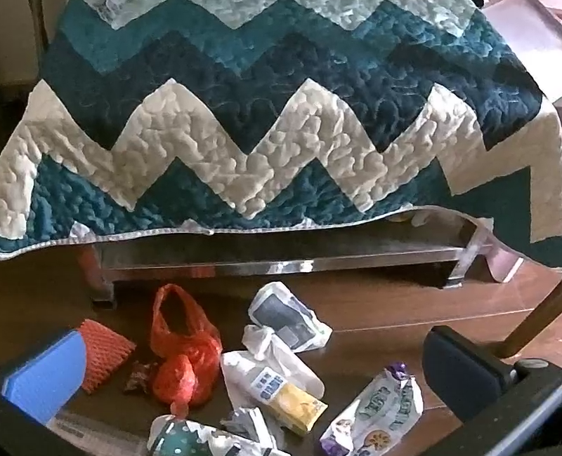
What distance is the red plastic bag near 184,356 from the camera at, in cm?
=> Approximately 70 centimetres
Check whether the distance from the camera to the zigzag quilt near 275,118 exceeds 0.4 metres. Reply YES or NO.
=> YES
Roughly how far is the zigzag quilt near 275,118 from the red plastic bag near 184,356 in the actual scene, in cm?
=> Approximately 36 centimetres
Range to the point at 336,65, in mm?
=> Approximately 574 millimetres
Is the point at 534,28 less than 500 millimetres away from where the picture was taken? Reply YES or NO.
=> NO
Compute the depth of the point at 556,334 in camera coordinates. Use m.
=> Approximately 0.81 metres
